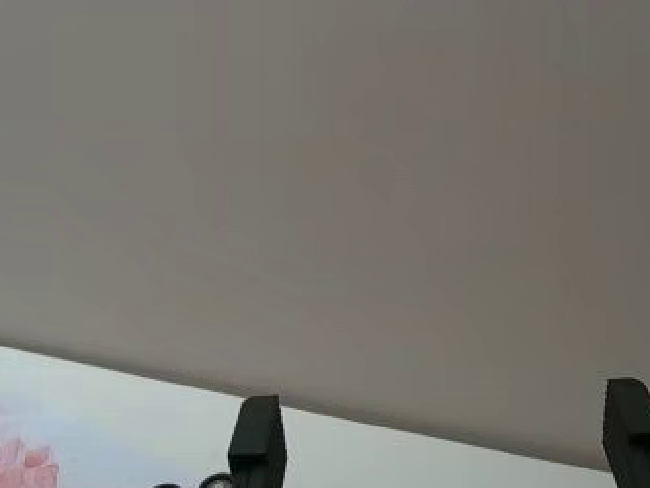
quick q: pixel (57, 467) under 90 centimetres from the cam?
yes
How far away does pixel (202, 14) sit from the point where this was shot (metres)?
About 0.431 metres from the camera.
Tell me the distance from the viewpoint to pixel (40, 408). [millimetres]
The camera is 520 millimetres from pixel (40, 408).
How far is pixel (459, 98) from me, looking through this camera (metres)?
Pixel (459, 98) sits about 0.383 metres away.
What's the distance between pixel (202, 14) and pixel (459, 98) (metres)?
That's roughly 0.153 metres.
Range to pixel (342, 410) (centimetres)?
Close to 50.3 centimetres.
